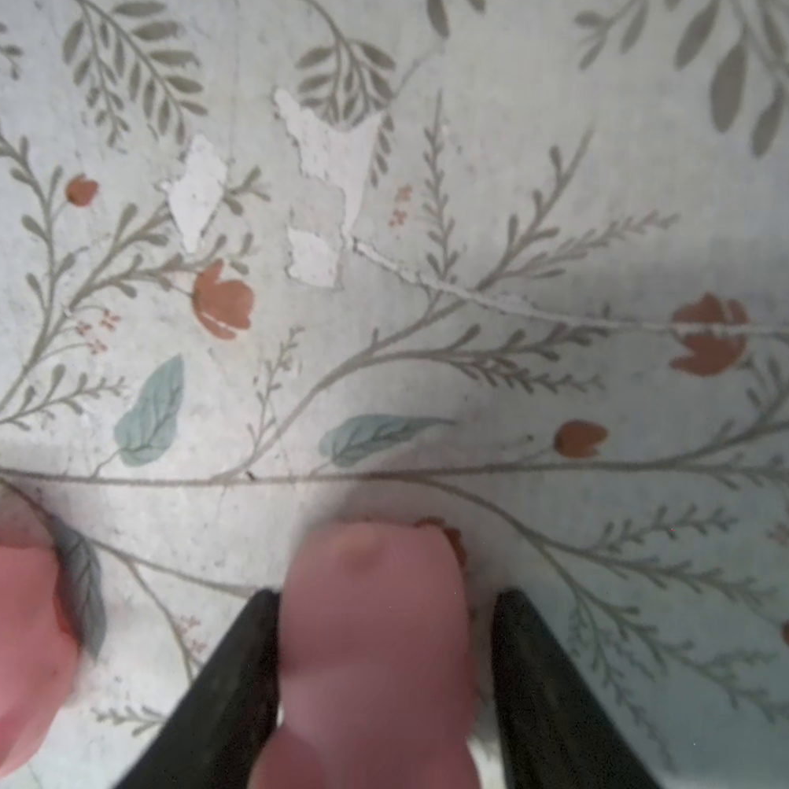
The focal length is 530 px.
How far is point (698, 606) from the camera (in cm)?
8.9
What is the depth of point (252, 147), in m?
0.091
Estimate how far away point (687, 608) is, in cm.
9.0
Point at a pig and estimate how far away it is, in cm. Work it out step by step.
Location: (377, 672)
Endpoints: (279, 662), (470, 662)
Span in pixels = 470 - 279 = 191 px
Actual span: about 3.0 cm
Distance from the camera = focal length * actual span / span in pixels = 530 * 3.0 / 191 = 8.3 cm
